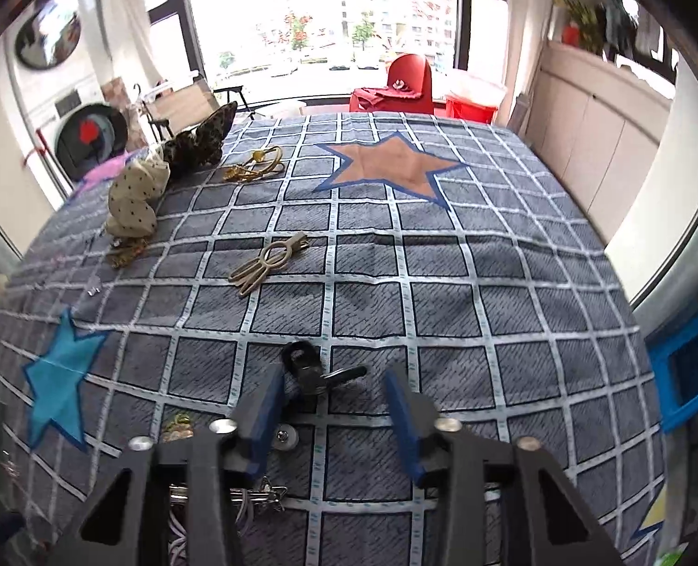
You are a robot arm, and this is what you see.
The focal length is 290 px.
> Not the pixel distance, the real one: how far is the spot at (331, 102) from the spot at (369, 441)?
1.973 metres.
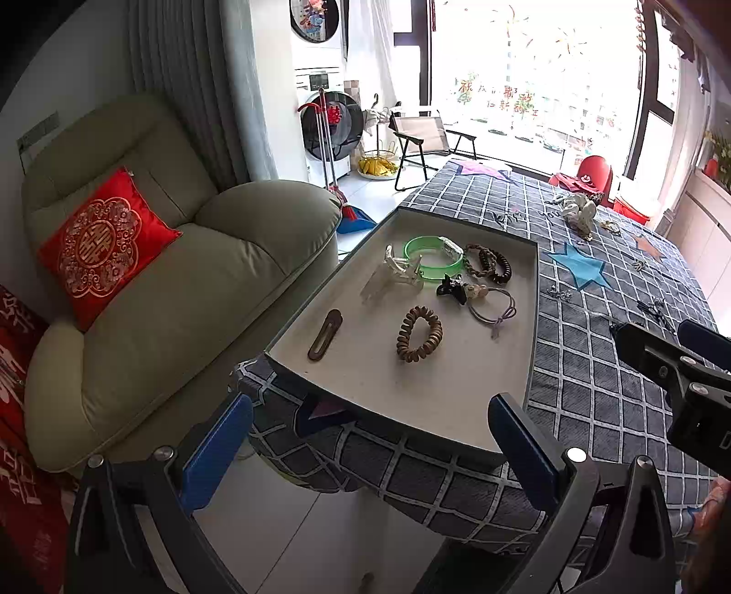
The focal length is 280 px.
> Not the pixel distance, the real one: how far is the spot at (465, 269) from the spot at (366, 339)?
0.159 metres.
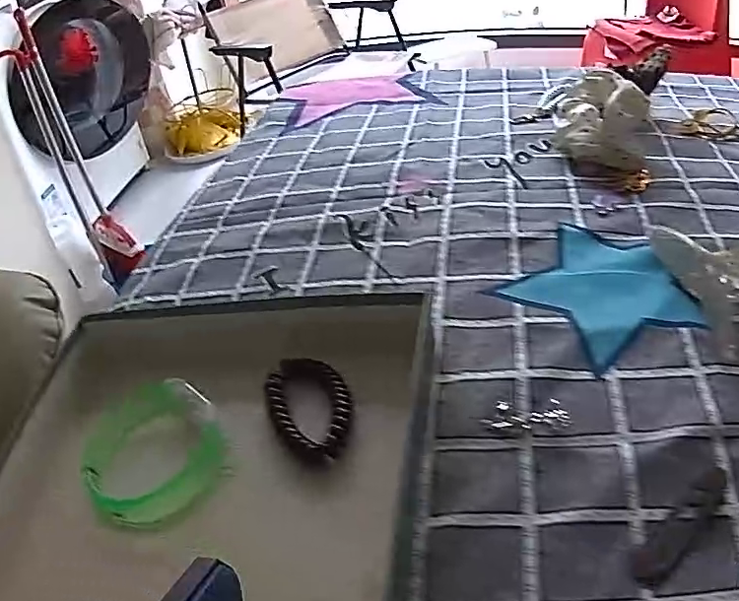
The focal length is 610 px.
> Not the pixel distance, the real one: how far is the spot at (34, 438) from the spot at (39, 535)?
0.052 metres.
